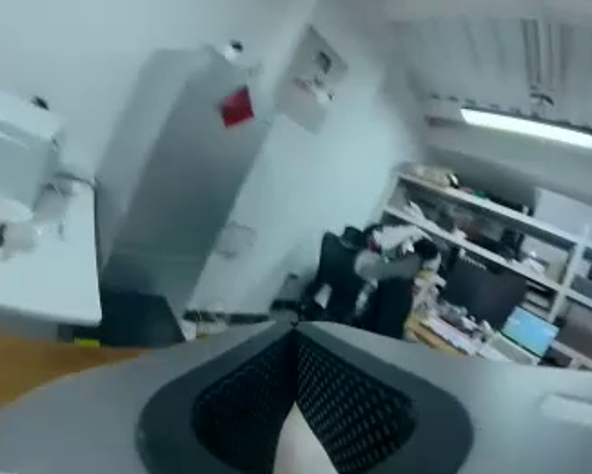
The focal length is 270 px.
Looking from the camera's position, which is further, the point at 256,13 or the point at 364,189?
the point at 364,189

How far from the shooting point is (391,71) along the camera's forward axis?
2084 mm

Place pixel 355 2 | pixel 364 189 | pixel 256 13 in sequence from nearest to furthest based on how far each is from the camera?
pixel 256 13 < pixel 355 2 < pixel 364 189

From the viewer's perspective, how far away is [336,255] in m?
2.004

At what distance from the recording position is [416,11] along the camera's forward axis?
5.031 feet

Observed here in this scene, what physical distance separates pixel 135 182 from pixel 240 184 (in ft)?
1.643

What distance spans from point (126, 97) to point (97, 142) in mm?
277

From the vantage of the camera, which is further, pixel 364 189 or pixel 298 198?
pixel 364 189

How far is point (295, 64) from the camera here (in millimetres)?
1488

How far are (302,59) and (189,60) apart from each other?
0.930 m

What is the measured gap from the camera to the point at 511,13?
112.8 cm

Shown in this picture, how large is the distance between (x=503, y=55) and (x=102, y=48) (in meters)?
2.785

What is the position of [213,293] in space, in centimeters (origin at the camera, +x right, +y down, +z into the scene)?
(-57.6, 40.5, 189.1)

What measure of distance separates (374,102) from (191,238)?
1855 mm

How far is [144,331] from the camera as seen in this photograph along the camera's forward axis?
0.928 m

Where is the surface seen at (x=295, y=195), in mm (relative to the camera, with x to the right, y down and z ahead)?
(-6, -304, 1984)

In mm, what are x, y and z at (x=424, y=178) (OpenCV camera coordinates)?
(1309, -566, 2615)

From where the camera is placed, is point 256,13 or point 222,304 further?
point 222,304

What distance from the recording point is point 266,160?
1692 millimetres

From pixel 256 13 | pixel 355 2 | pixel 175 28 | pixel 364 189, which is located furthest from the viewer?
pixel 364 189

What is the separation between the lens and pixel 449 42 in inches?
71.67

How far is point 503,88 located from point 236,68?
2.522 meters

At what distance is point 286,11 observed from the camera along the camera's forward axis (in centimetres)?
138.5
